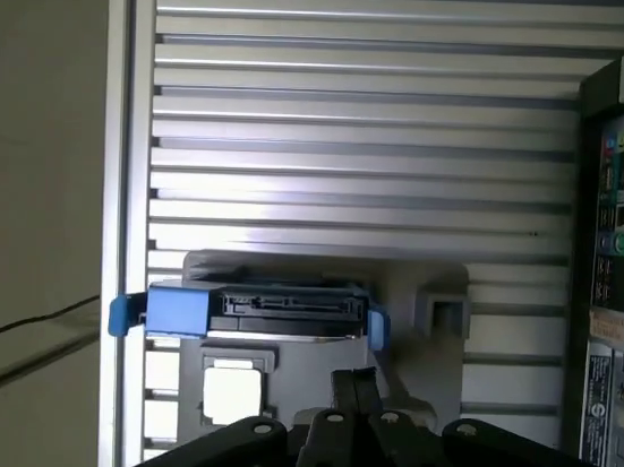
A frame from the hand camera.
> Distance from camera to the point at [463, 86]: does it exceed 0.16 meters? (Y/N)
Y
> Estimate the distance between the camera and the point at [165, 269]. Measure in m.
0.347 meters
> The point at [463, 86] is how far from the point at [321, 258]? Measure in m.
0.169 meters
